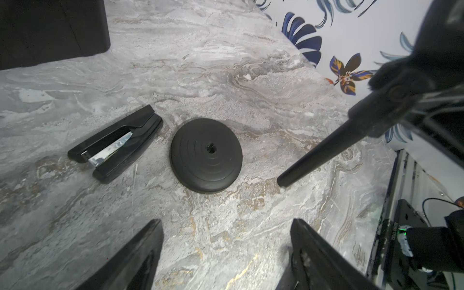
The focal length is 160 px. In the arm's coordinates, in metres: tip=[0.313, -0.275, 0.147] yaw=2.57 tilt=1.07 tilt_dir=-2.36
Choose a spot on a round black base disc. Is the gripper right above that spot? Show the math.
Round black base disc: at (206, 156)
Spot straight below the gripper: (190, 238)
Gap right in the image: about 0.009 m
Gap up in the image: about 0.097 m
Image right, in the arm's axes = (cos(yaw), sin(yaw)) = (cos(2.57), sin(2.57)) = (-0.841, 0.541)
Image up, in the arm's axes = (-sin(yaw), cos(yaw)) = (-0.541, -0.841)
Move = gap right * image right + gap up * image up = 0.009 * (-0.841, 0.541) + 0.097 * (-0.541, -0.841) = (-0.060, -0.077) m
Goal = tip + move = (0.313, -0.275) + (-0.060, -0.077) = (0.253, -0.352) m
Length of the move = sqrt((-0.060)^2 + (-0.077)^2) = 0.098 m
Lined up (within 0.02 m)? 0.098 >= 0.02, so no
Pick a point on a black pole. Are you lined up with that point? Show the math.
Black pole: at (319, 157)
Spot straight below the gripper: (190, 238)
Gap right in the image: about 0.082 m
Gap up in the image: about 0.053 m
Image right, in the arm's axes = (cos(yaw), sin(yaw)) = (cos(2.57), sin(2.57)) = (-0.841, 0.541)
Image up, in the arm's axes = (-sin(yaw), cos(yaw)) = (-0.541, -0.841)
Move = gap right * image right + gap up * image up = 0.082 * (-0.841, 0.541) + 0.053 * (-0.541, -0.841) = (-0.098, 0.000) m
Goal = tip + move = (0.313, -0.275) + (-0.098, 0.000) = (0.215, -0.275) m
Length of the move = sqrt((-0.098)^2 + 0.000^2) = 0.098 m
Lined up (within 0.02 m)? 0.098 >= 0.02, so no
